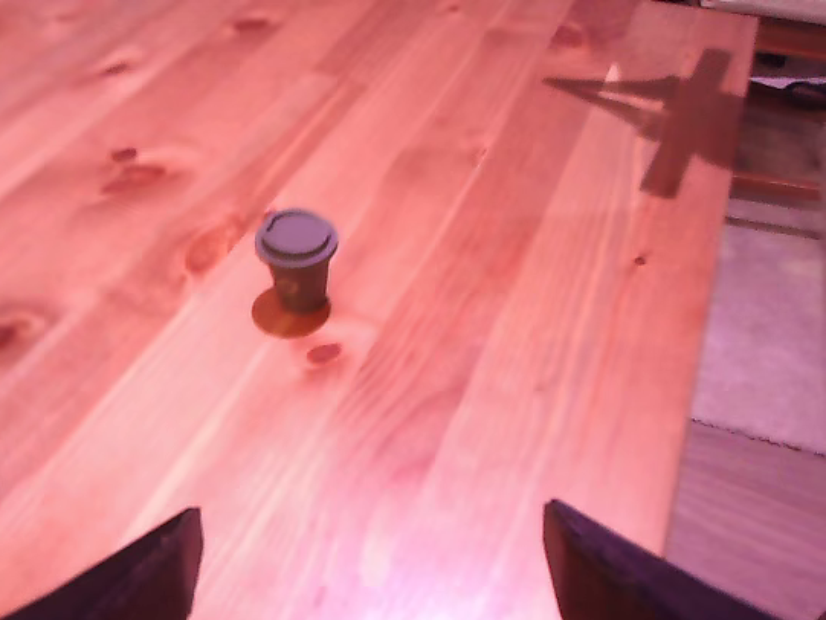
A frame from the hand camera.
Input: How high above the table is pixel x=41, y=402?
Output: Its height is 0 mm.
